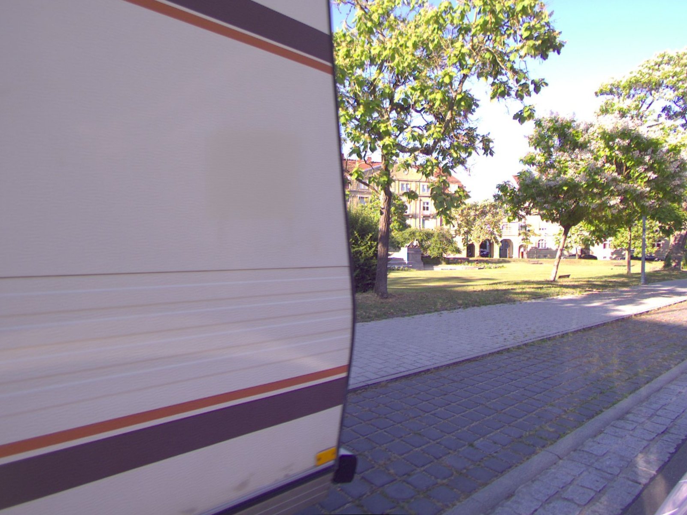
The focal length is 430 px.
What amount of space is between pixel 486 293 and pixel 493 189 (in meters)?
6.85

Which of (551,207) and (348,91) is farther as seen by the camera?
(551,207)

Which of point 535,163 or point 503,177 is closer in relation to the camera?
point 503,177

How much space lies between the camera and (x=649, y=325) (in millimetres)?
8600

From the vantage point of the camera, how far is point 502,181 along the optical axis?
15.9 meters

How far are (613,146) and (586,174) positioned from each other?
124 cm

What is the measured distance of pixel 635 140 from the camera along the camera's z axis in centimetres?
1249

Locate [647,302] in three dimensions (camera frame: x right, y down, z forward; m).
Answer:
(8.60, 1.24, 11.61)

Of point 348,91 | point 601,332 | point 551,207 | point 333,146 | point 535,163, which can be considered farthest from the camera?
point 535,163

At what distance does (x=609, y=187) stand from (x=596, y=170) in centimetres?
78

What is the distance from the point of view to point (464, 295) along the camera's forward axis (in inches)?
443

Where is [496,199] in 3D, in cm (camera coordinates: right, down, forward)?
(618, -224, 1681)

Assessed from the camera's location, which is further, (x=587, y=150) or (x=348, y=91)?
(x=587, y=150)

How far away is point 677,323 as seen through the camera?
8825 millimetres

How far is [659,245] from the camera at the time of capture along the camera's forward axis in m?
72.8

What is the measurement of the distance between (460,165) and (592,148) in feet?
17.2

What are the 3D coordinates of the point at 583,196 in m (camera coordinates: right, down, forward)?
(8.11, -1.97, 13.92)

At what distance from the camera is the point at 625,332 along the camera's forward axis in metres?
7.80

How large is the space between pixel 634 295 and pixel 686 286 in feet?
20.2

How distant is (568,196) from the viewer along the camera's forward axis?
48.5ft

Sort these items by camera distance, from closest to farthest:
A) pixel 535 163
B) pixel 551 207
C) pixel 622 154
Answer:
pixel 622 154
pixel 551 207
pixel 535 163

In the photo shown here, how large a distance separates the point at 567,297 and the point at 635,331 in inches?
187

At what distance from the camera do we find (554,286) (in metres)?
14.2
